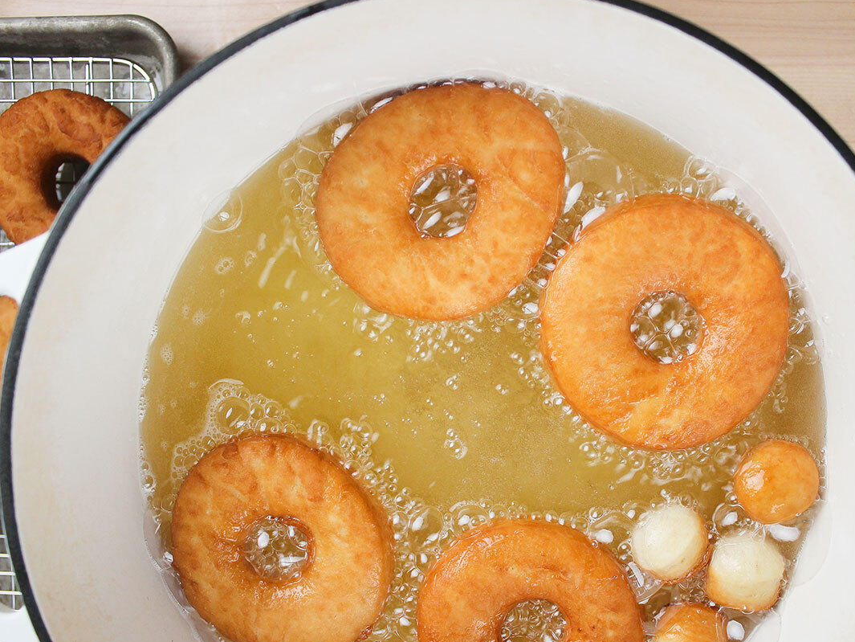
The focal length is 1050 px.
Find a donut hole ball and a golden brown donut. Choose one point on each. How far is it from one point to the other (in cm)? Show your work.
Donut hole ball: pixel (776, 481), depth ≈ 36.5 cm
Golden brown donut: pixel (389, 184), depth ≈ 35.8 cm
Gap across the image ≈ 16.9 cm
Depth gap = 36.5 − 35.8 = 0.7 cm
Total distance = √(gap across the image² + depth gap²) = √(16.9² + 0.7²) = 16.9 cm
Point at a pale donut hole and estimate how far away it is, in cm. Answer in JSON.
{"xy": [670, 541], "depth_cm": 36.0}
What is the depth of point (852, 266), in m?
0.351
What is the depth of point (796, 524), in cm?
38.2
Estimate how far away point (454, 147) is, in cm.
35.6
